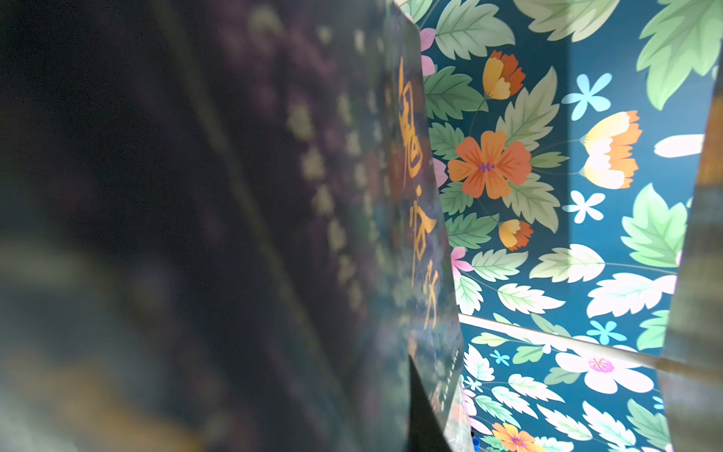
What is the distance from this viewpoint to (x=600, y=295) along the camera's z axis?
0.898ft

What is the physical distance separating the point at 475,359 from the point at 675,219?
1.037 feet

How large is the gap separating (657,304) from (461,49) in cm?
30.2

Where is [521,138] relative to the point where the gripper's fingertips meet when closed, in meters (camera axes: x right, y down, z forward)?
(0.140, -0.123, 0.152)

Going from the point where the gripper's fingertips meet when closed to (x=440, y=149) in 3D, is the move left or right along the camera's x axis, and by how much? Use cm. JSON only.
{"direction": "right", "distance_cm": 7.3}

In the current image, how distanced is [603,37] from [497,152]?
10.7cm

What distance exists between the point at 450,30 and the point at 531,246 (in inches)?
8.95

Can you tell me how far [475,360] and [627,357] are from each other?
0.259m

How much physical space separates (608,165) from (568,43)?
102 mm

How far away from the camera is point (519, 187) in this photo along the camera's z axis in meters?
0.268

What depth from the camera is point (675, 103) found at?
0.185 m

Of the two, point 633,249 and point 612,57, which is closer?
point 612,57

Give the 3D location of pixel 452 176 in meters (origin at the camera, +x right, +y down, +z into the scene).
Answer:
(0.088, -0.046, 0.299)

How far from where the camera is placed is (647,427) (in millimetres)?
316

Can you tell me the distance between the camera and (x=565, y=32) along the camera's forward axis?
7.84 inches

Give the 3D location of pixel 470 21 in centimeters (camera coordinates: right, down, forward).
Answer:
(8.2, -16.4, 22.7)

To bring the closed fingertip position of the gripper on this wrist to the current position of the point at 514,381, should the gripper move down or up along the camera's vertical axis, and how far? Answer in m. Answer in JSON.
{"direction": "down", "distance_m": 0.190}

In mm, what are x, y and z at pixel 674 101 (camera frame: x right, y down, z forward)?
(217, -80, 185)

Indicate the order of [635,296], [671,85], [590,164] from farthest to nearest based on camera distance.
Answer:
[635,296] > [590,164] > [671,85]

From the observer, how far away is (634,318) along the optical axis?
266mm

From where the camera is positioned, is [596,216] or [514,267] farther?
[514,267]

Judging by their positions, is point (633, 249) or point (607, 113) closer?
point (607, 113)

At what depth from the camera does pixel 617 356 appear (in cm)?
20.0

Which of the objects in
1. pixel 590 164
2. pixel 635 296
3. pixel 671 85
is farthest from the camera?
pixel 635 296

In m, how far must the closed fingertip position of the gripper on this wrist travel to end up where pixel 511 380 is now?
0.419

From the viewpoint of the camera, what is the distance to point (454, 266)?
359 mm

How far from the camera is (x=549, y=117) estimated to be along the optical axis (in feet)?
0.750
